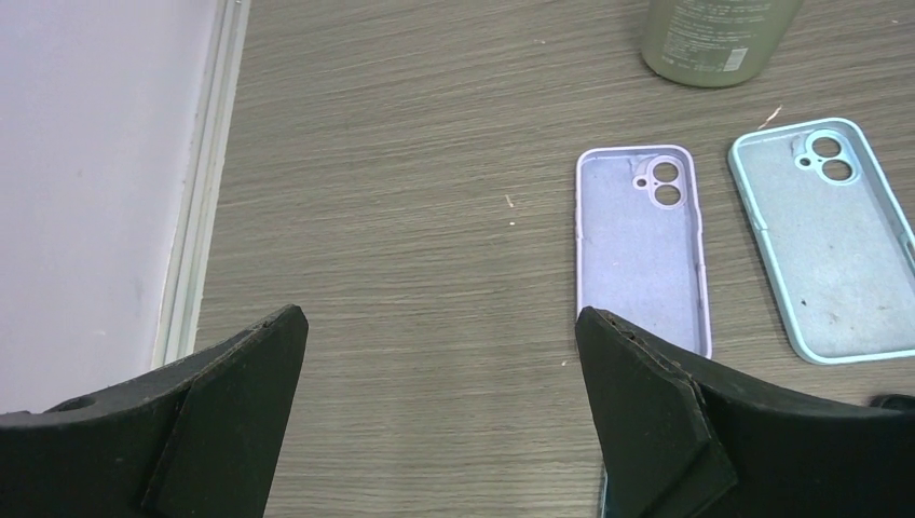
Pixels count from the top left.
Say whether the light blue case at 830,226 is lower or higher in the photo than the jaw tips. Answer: The light blue case at 830,226 is higher in the photo.
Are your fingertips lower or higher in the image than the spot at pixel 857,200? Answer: In the image, the fingertips appear lower than the spot at pixel 857,200.
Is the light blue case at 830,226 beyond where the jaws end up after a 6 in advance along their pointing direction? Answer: Nope
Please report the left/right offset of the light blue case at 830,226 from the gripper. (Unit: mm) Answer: Probably 231 mm right.
